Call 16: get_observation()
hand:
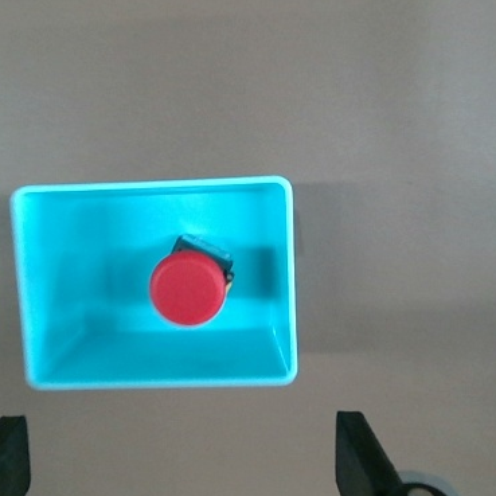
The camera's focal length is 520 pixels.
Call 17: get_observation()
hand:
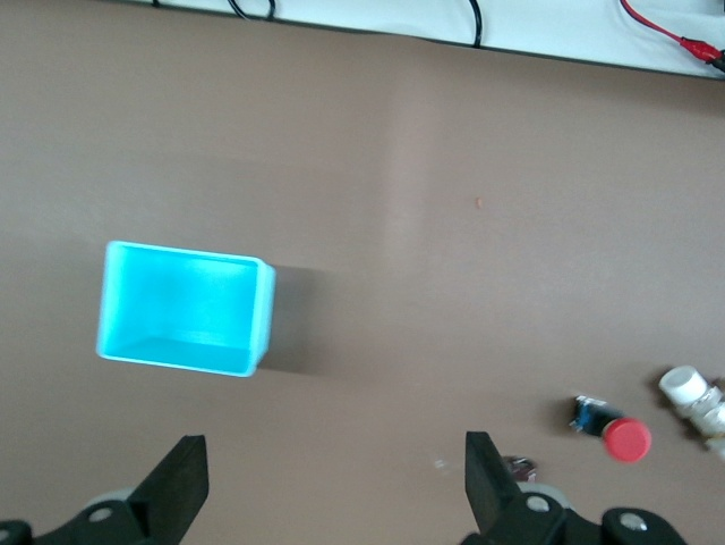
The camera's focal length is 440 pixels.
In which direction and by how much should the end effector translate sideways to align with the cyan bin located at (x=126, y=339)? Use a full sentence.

The left/right displacement of the cyan bin located at (x=126, y=339) relative to the tool tip is 0.23 metres left.

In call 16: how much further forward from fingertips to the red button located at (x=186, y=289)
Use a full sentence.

The along-axis distance from the fingertips to the red button located at (x=186, y=289) works out to 0.11 metres.

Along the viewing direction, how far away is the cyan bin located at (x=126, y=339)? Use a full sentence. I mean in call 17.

Measured from the camera, the cyan bin located at (x=126, y=339) is 0.43 metres away.

